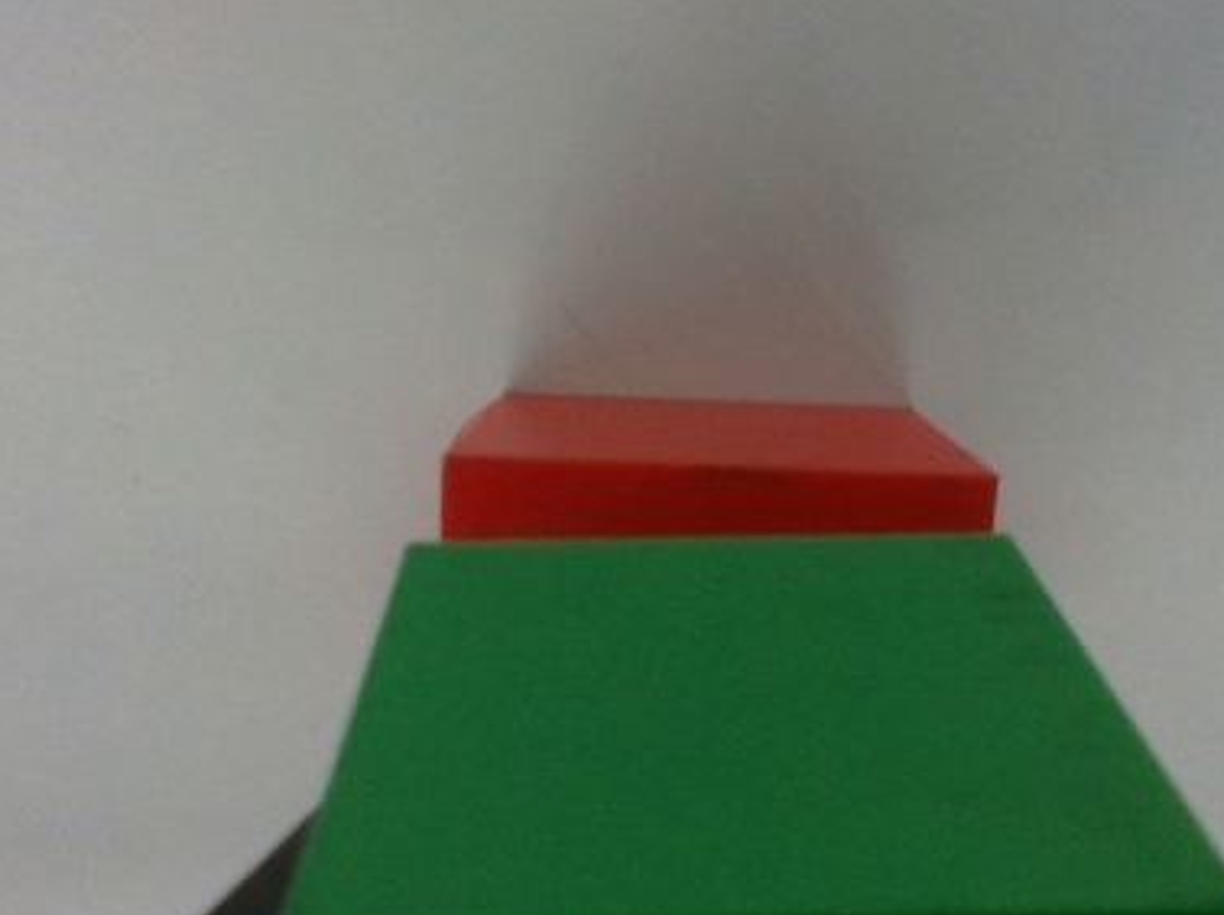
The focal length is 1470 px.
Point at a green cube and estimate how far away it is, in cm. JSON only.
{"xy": [767, 877], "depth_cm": 7.9}
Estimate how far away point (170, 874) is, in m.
0.185
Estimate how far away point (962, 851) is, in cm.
8.3
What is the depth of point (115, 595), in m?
0.176
